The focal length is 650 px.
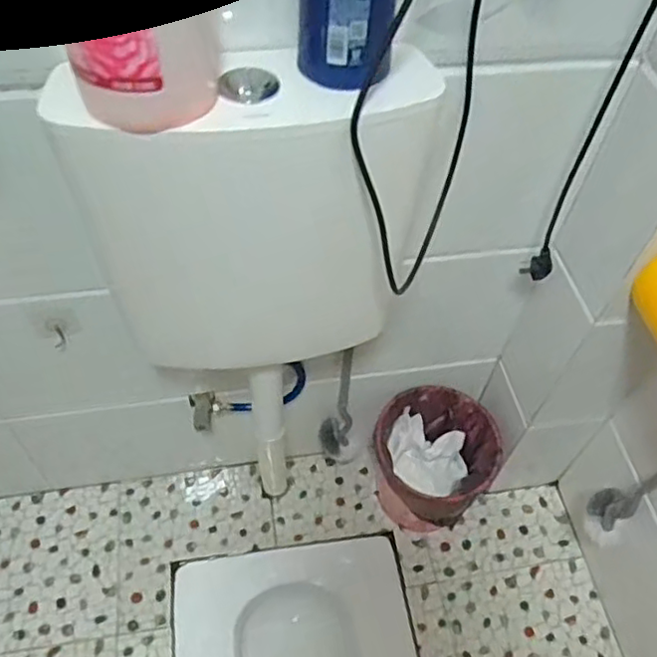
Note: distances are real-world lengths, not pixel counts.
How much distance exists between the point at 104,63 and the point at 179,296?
0.326m

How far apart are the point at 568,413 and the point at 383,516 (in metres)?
0.417

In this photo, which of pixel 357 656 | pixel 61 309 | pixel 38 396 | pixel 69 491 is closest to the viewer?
pixel 61 309

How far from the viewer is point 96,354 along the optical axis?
0.962 metres

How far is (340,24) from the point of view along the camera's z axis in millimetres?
556

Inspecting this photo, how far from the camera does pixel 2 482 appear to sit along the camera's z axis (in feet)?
4.122

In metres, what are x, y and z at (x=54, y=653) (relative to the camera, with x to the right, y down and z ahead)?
(-0.475, 0.562, 1.128)

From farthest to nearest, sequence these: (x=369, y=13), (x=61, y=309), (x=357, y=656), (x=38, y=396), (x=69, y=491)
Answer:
(x=69, y=491)
(x=357, y=656)
(x=38, y=396)
(x=61, y=309)
(x=369, y=13)

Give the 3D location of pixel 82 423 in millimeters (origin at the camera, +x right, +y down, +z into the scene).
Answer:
(-476, 184, 1258)

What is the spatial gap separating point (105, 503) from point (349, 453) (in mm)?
495

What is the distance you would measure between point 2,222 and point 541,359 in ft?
2.638

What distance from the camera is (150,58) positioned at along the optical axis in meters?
0.500

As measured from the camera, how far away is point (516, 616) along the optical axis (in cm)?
120.5

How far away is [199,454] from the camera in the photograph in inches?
53.13

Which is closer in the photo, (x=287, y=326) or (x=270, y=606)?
(x=287, y=326)

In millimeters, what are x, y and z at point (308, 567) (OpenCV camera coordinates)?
(-39, 461, 1255)

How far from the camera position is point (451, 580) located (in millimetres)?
1240

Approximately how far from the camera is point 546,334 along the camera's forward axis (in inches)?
40.64

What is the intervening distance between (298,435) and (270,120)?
81.2cm

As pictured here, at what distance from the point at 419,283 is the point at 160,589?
750mm

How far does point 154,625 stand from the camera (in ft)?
3.836

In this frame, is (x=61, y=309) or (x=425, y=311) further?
(x=425, y=311)
